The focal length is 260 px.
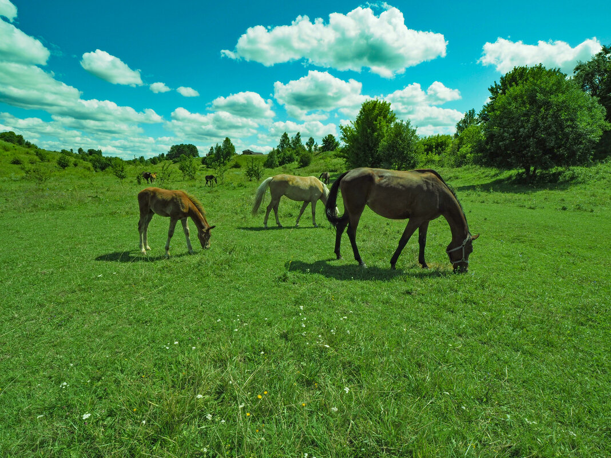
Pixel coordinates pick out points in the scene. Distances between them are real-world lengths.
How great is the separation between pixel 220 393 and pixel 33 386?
2.30 meters

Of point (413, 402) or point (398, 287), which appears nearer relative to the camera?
point (413, 402)

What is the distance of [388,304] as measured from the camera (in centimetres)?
526

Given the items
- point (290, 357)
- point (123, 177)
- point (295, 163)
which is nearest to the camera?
point (290, 357)

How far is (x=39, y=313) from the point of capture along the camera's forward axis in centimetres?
479

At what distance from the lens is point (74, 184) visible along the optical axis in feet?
89.9

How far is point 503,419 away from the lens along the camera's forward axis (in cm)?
275

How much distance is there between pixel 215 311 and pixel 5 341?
3.06 meters

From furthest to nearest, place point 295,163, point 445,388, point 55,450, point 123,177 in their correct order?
1. point 295,163
2. point 123,177
3. point 445,388
4. point 55,450

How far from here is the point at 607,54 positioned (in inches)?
1427

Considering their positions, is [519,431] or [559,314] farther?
[559,314]

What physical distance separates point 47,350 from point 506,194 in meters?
26.7

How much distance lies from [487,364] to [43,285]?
8.74 m

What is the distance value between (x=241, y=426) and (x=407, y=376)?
210 centimetres

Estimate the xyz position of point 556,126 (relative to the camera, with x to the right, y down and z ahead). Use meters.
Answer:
(21.17, -8.62, 22.03)

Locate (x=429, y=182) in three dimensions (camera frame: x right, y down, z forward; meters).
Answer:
(3.38, -1.27, 7.10)

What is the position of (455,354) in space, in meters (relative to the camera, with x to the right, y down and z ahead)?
(2.15, 1.81, 3.77)

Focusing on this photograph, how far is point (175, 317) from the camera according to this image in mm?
4738

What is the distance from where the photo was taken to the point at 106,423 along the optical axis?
2594mm

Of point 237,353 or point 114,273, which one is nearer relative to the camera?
point 237,353

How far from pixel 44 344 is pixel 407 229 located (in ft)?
25.1

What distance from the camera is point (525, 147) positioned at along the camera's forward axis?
2316 centimetres

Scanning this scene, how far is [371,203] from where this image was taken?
730cm
